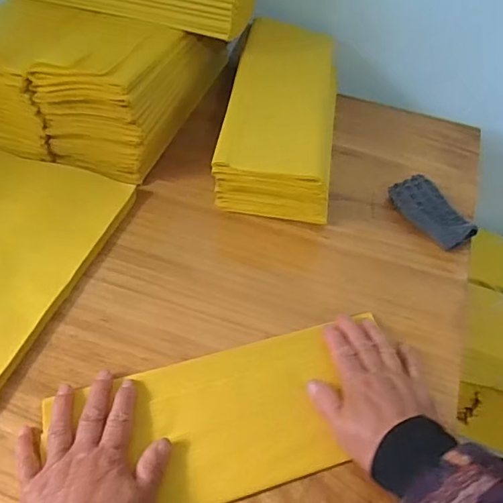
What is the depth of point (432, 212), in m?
0.57
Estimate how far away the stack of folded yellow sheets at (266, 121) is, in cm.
65.3
